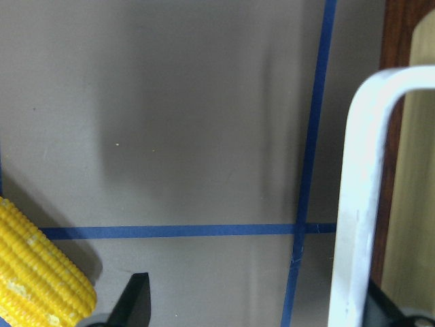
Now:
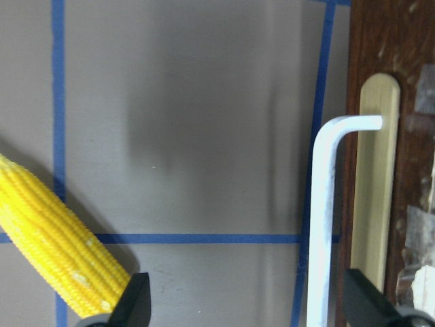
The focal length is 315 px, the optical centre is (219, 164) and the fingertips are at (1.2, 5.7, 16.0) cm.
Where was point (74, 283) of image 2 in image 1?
[10, 295]
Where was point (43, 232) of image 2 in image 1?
out of view
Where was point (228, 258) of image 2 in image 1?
[210, 253]
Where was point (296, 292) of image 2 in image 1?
[288, 289]
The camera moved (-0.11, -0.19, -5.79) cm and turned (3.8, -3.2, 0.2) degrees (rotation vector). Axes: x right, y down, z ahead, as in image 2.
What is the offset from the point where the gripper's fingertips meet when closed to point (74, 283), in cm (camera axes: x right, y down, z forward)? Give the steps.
Match in image 1: (10, 295)
Lens distortion: small
With the camera's turn undone = (10, 295) rotated by (-3.8, 3.2, -0.2) degrees = (29, 316)
Parallax in x = 29 - 74 = -45 px
Pixels from centre = 29 - 219 = -190 px
Depth = (focal length * move right - pixels from centre * move ahead) / parallax = (315 * (-0.11) - (-190) * (-5.79)) / (-45) = (-34.65 - 1100.1) / (-45) = -1134.75 / (-45) = 25.2 cm
Right of the camera = (x - centre x) * depth / focal length = (74 - 219) * 25.2 / 315 = -11.6 cm
Down from the camera = (y - centre y) * depth / focal length = (283 - 164) * 25.2 / 315 = 9.5 cm
From the fingertips = (right, down, depth) - fingertips = (-11.6, 9.5, 25.2) - (1.2, 5.7, 16.0) = (-12.8, 3.8, 9.2) cm
Between the fingers? no
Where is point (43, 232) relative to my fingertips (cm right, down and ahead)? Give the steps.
Match in image 1: out of view, so can't triangulate
Depth by eye ≈ 24.4 cm
Right of the camera = (x - centre x) * depth / focal length = (43 - 219) * 24.4 / 315 = -13.6 cm
Down from the camera = (y - centre y) * depth / focal length = (232 - 164) * 24.4 / 315 = 5.3 cm
From the fingertips = (right, down, depth) - fingertips = (-13.6, 5.3, 24.4) - (1.2, 5.7, 16.0) = (-14.8, -0.4, 8.4) cm
Between the fingers? no
